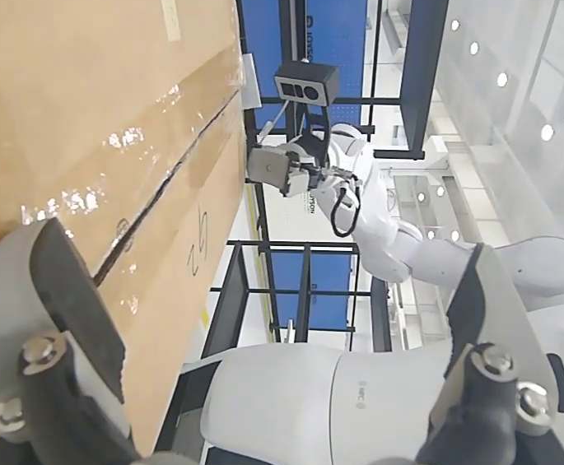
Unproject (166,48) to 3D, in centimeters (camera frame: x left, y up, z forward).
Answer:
(5.7, 9.0, 19.1)

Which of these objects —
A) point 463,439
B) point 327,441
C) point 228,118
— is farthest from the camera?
point 327,441

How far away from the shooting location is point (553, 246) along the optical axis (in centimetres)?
57.5

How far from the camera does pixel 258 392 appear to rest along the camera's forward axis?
0.565 meters

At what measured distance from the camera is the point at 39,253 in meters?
0.083

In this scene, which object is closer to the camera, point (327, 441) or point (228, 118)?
point (228, 118)

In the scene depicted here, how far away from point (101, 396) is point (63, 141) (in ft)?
0.248

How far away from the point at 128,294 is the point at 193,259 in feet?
0.285

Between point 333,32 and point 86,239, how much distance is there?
3054 mm

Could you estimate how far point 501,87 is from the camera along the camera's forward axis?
5068 millimetres

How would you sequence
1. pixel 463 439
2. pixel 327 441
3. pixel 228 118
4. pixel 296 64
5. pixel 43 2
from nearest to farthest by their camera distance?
pixel 463 439 → pixel 43 2 → pixel 228 118 → pixel 296 64 → pixel 327 441

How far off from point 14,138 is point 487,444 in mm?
117

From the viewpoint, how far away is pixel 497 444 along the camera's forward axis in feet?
0.205

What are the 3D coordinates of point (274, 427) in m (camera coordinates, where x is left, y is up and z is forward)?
(0.010, -0.261, 0.524)

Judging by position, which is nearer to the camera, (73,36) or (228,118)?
(73,36)

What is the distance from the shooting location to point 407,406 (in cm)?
49.3

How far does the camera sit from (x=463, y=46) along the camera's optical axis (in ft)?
18.199

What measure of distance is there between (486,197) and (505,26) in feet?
7.139

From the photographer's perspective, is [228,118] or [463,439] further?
[228,118]

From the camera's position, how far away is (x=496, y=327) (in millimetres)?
92

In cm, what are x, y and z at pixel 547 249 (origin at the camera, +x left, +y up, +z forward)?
(-39.3, -2.5, 57.3)

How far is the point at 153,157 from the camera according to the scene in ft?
0.592

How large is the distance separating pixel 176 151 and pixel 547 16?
568.7 cm
